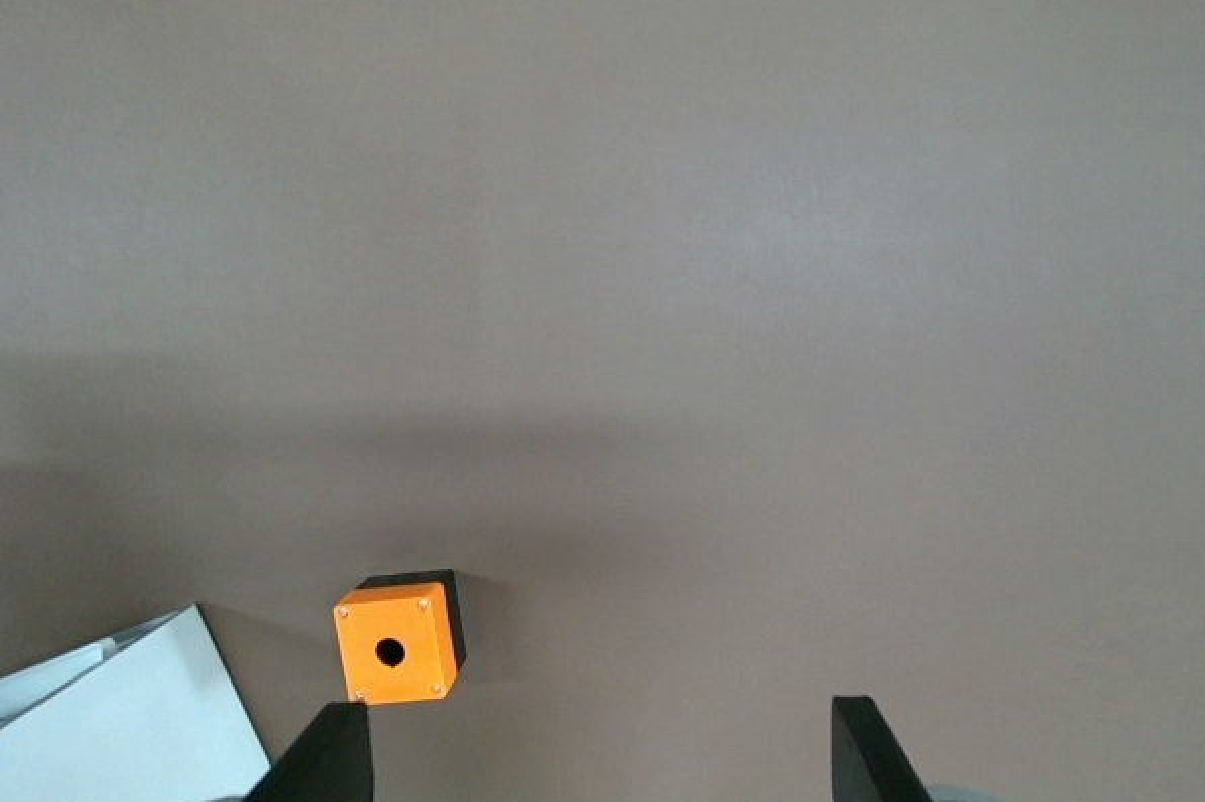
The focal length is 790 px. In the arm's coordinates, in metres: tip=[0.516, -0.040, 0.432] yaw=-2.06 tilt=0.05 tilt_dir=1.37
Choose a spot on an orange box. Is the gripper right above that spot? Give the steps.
Orange box: at (397, 624)
Where the gripper would land: (660, 430)
Offset right in the picture ≈ -0.186 m
Offset up in the picture ≈ -0.129 m
Picture right, in the arm's axes = (cos(yaw), sin(yaw)) = (cos(-2.06), sin(-2.06)) = (-0.470, -0.883)
Picture up, in the arm's axes = (-sin(yaw), cos(yaw)) = (0.883, -0.470)
Move = offset right * picture right + offset up * picture up = -0.186 * (-0.470, -0.883) + (-0.129) * (0.883, -0.470) = (-0.026, 0.225) m
Goal = tip + move = (0.516, -0.040) + (-0.026, 0.225) = (0.490, 0.185) m
Length of the move = sqrt((-0.026)^2 + 0.225^2) = 0.226 m
Lined up (within 0.02 m)? 0.226 >= 0.02, so no
